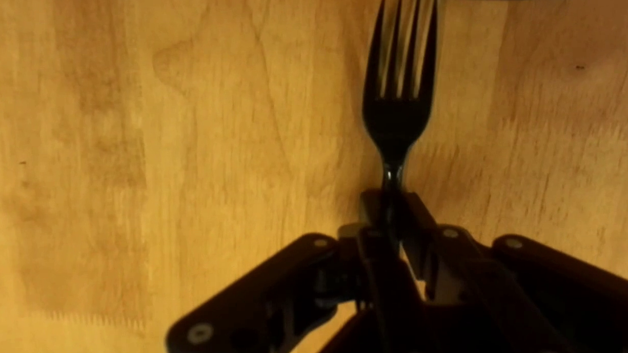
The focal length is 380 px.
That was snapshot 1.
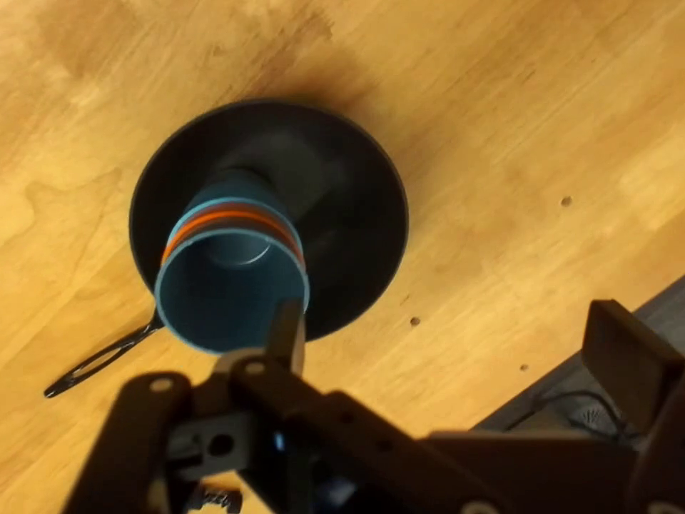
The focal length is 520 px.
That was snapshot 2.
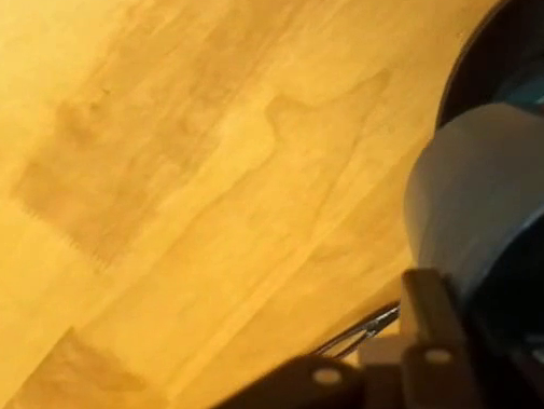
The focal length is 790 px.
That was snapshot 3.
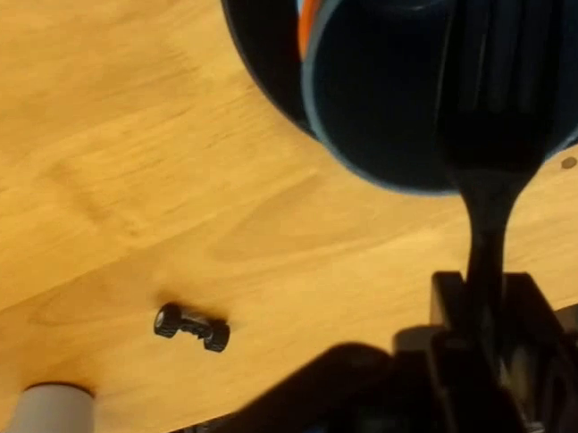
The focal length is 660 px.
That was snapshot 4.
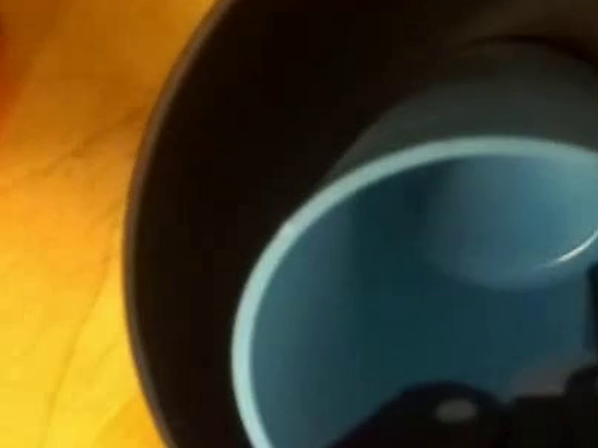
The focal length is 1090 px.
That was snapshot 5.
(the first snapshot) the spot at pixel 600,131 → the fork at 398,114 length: 3 inches.
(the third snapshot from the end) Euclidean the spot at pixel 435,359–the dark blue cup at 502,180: 2 inches.
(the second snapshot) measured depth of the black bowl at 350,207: 15 inches.
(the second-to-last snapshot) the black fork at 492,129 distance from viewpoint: 6 inches.
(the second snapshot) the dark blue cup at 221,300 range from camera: 13 inches.
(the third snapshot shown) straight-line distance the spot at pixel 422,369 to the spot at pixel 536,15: 11 inches.
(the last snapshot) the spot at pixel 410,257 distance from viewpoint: 9 inches.
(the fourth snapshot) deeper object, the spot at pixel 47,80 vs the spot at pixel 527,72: The spot at pixel 47,80.
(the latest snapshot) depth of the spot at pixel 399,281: 9 inches.
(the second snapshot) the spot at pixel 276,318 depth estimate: 5 inches.
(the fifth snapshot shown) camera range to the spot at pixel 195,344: 8 inches.
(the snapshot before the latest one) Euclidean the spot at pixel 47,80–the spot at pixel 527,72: 9 inches.
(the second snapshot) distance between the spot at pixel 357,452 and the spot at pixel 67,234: 14 inches.
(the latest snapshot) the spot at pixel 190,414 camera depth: 8 inches.
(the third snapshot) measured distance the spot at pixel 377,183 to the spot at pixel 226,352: 5 inches.
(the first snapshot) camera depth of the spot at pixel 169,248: 7 inches.
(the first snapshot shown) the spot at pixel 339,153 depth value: 7 inches.
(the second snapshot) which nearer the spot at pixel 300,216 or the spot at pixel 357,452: The spot at pixel 357,452.
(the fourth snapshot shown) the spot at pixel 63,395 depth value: 20 inches.
